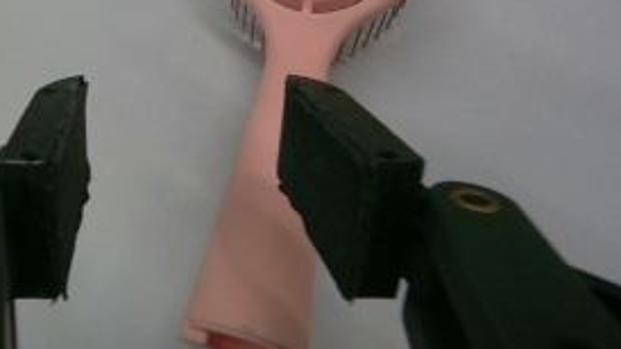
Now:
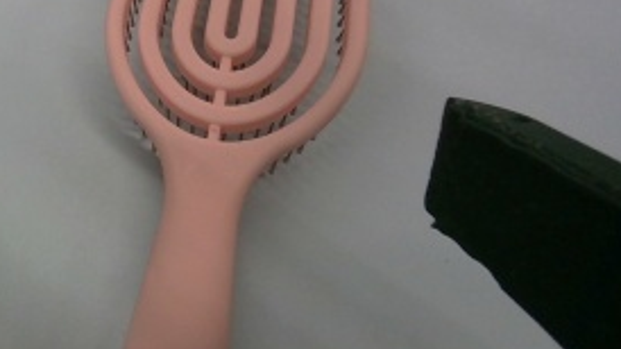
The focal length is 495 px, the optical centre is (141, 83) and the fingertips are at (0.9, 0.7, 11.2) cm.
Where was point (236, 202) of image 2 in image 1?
[327, 55]
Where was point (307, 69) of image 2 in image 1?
out of view
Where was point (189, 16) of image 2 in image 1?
out of view
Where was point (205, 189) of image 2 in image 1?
[300, 45]
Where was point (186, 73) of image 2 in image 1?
out of view
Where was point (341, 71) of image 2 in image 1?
out of view
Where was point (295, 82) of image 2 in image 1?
out of view
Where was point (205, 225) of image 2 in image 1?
[301, 69]
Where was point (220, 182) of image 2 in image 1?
[313, 41]
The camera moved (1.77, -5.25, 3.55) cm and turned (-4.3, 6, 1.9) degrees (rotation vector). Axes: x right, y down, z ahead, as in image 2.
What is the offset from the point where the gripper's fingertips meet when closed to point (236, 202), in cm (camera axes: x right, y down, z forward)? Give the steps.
Match in image 1: (327, 55)
Lens distortion: small
Without the rotation = (327, 55) rotated by (4.3, -6, -1.9) degrees = (269, 14)
Parallax in y = 14 - 202 = -188 px
Pixels from centre = 14 - 83 = -69 px
Depth = (focal length * move down - pixels from centre * move ahead) / parallax = (495 * (-5.25) - (-69) * 3.55) / (-188) = (-2598.75 - (-244.95)) / (-188) = -2353.8 / (-188) = 12.5 cm
Right of the camera = (x - centre x) * depth / focal length = (236 - 141) * 12.5 / 495 = 2.4 cm
Down from the camera = (y - centre y) * depth / focal length = (202 - 83) * 12.5 / 495 = 3.0 cm
Offset = (right, down, depth) - fingertips = (2.4, 3.0, 12.5) - (0.9, 0.7, 11.2) = (1.5, 2.3, 1.3) cm
Between the fingers? no
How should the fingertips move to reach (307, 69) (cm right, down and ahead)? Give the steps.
Match in image 1: out of view, so can't triangulate
Depth ≈ 13.1 cm
Right of the camera = (x - centre x) * depth / focal length = (307 - 141) * 13.1 / 495 = 4.4 cm
Down from the camera = (y - centre y) * depth / focal length = (69 - 83) * 13.1 / 495 = -0.4 cm
Offset = (right, down, depth) - fingertips = (4.4, -0.4, 13.1) - (0.9, 0.7, 11.2) = (3.5, -1.1, 1.9) cm
Between the fingers? no
